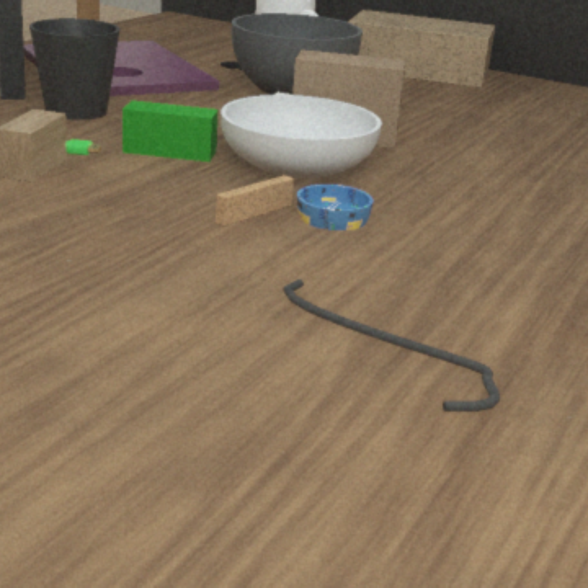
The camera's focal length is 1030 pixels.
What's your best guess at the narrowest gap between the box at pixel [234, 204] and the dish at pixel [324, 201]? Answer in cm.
0.9 centimetres
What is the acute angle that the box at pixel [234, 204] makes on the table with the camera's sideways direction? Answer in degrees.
47°
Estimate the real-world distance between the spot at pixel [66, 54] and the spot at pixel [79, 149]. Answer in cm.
12.0 centimetres
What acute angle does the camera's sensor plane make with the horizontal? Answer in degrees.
65°
